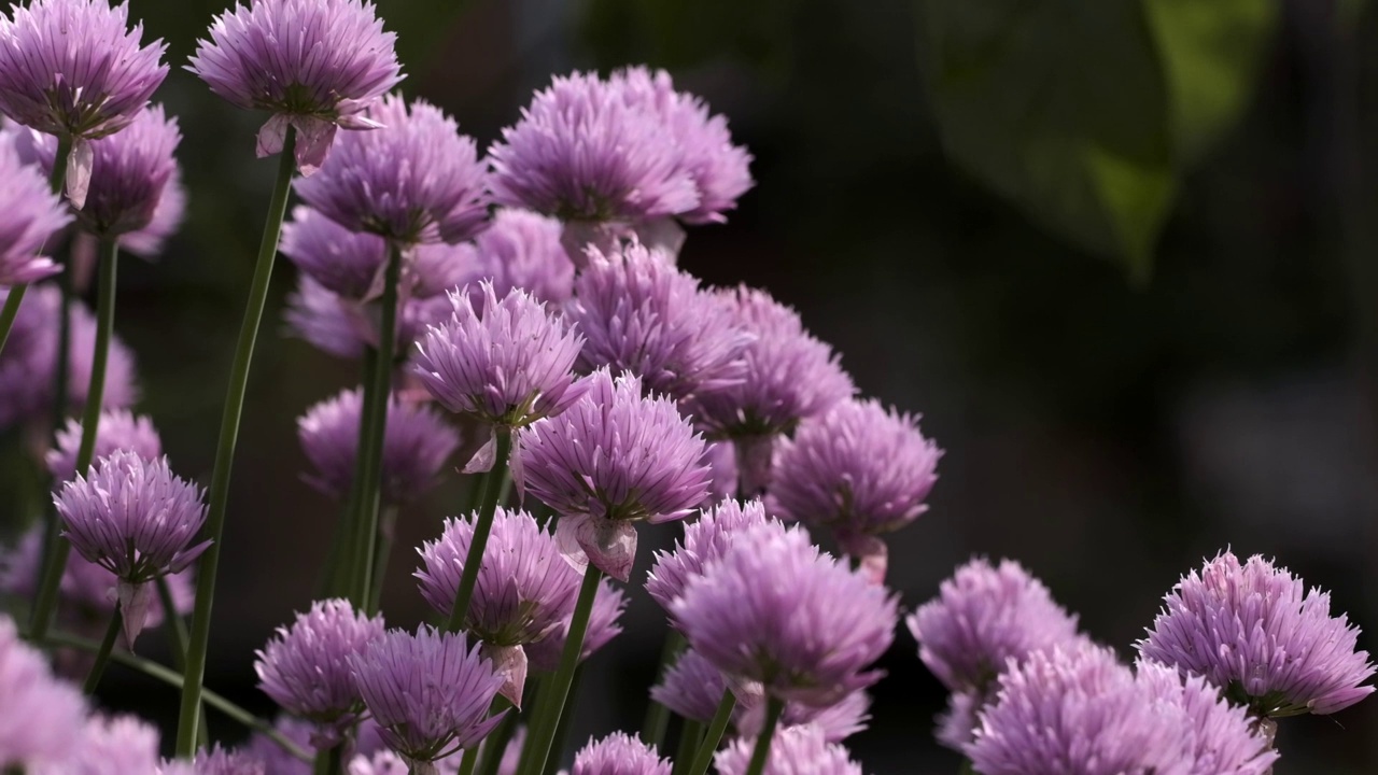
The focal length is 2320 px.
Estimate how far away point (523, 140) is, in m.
0.476
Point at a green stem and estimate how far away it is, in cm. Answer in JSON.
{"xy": [226, 458], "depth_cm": 41.8}
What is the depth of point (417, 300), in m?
0.526
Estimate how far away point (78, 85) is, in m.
0.415
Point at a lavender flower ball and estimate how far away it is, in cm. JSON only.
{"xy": [788, 617], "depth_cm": 32.7}
